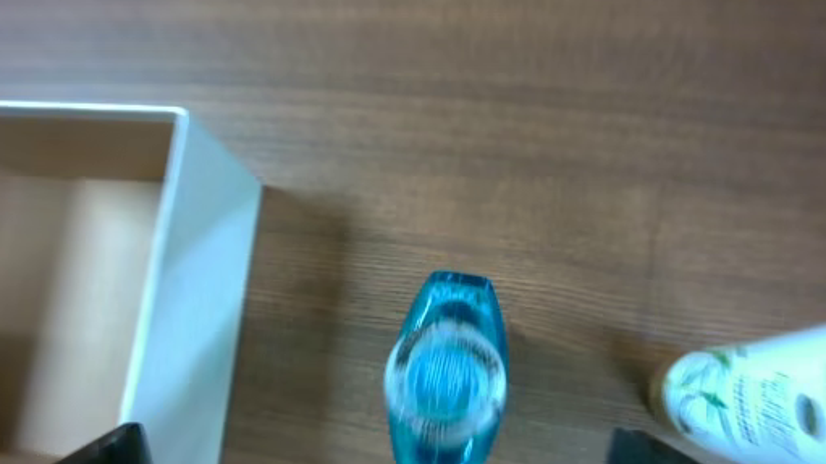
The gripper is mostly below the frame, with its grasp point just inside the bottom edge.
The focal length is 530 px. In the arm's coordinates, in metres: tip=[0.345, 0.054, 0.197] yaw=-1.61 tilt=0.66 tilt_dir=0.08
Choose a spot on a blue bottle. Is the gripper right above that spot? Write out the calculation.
Blue bottle: at (448, 358)
Where the gripper would land: (404, 431)
Offset right in the image: about 0.011 m
Offset up in the image: about 0.017 m
Image right, in the arm's axes = (cos(yaw), sin(yaw)) = (cos(-1.61), sin(-1.61)) = (-0.039, -0.999)
Image up, in the arm's axes = (-sin(yaw), cos(yaw)) = (0.999, -0.039)
Move = offset right * image right + offset up * image up = 0.011 * (-0.039, -0.999) + 0.017 * (0.999, -0.039) = (0.017, -0.012) m
Target = tip + move = (0.345, 0.054) + (0.017, -0.012) = (0.362, 0.042) m
Distance to move = sqrt(0.017^2 + (-0.012)^2) = 0.021 m
Lined up (within 0.02 m)? 0.021 >= 0.02, so no
